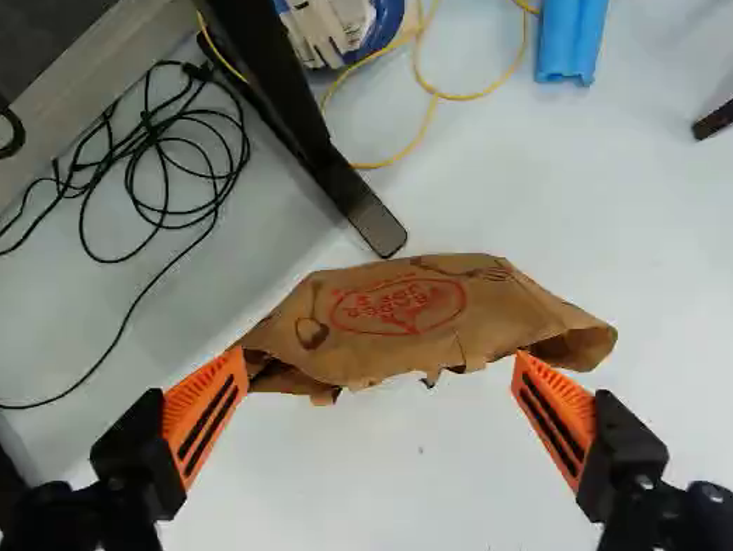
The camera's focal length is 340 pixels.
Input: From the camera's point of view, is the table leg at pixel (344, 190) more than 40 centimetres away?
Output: yes
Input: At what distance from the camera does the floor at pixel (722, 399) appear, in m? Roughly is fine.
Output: approx. 0.54 metres
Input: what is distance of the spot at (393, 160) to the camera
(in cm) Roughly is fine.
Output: approx. 66 centimetres
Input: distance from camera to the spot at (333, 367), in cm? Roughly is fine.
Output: approx. 33 centimetres
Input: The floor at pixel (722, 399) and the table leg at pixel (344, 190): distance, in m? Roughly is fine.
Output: approx. 0.77 metres
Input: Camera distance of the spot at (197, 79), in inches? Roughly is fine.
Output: approx. 28 inches
